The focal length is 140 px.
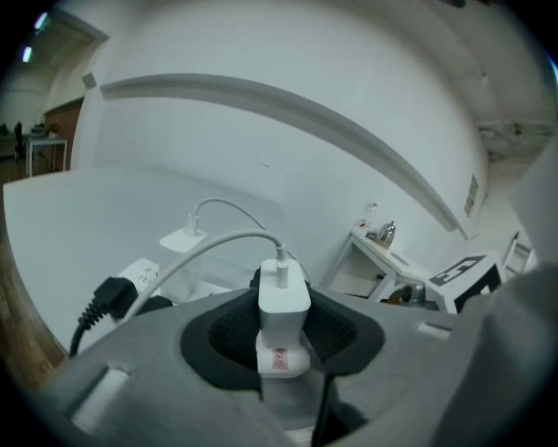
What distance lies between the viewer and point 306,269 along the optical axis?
49.43 inches

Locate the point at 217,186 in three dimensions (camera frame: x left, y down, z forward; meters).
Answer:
(0.410, -0.246, 0.858)

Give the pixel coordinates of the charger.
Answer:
(284, 298)

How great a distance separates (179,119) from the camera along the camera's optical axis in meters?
0.816

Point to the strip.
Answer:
[140,275]

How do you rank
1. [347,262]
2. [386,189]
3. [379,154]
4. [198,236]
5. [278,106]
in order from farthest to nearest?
[347,262]
[386,189]
[379,154]
[278,106]
[198,236]

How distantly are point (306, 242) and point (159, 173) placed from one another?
3.882 feet

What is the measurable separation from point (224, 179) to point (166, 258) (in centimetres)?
100.7

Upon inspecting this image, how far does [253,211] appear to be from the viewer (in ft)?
2.056

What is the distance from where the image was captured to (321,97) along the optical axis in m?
0.683

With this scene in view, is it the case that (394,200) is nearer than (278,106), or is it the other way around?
(278,106)

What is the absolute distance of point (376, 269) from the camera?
4.239ft

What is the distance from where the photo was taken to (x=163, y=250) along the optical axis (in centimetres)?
9.7

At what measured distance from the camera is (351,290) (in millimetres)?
1375

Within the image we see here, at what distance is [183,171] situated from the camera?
3.097ft

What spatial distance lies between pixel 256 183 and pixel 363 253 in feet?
3.865

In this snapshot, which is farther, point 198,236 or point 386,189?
point 386,189

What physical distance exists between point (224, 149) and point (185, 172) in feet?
1.220

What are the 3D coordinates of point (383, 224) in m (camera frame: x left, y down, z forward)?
(-1.001, 0.014, 1.130)
